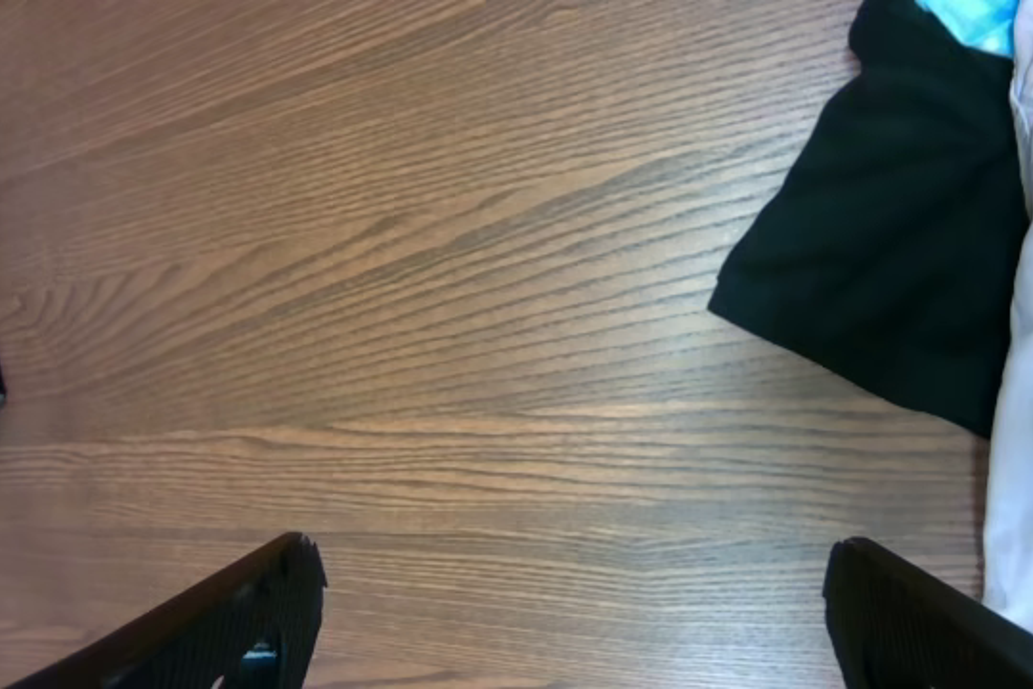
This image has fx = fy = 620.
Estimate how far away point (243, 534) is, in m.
0.44
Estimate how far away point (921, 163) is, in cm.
24.9
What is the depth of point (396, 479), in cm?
38.3
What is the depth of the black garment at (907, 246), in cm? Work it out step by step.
Actual size ≈ 13.5 cm
Edge pixels: (844, 373), (1001, 58)
Apparent size = √((1001 - 844)² + (373 - 58)²) = 352 px
Distance from the camera = focal length · actual size / apparent size = 620 · 13.5 / 352 = 23.8 cm
